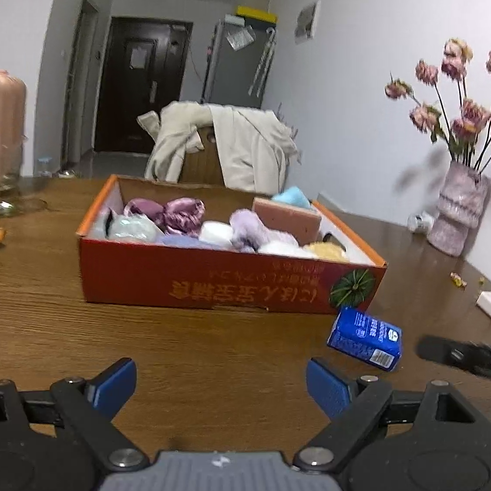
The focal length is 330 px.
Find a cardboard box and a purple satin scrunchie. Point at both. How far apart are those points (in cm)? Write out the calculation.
Cardboard box: pixel (118, 272), depth ≈ 28.5 cm
Purple satin scrunchie: pixel (181, 216), depth ≈ 43.4 cm
Gap across the image ≈ 8.9 cm
Depth gap = 43.4 − 28.5 = 14.9 cm
Distance = √(gap across the image² + depth gap²) = √(8.9² + 14.9²) = 17.4 cm
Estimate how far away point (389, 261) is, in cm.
54.7
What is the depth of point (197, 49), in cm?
366.0
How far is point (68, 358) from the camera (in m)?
0.24
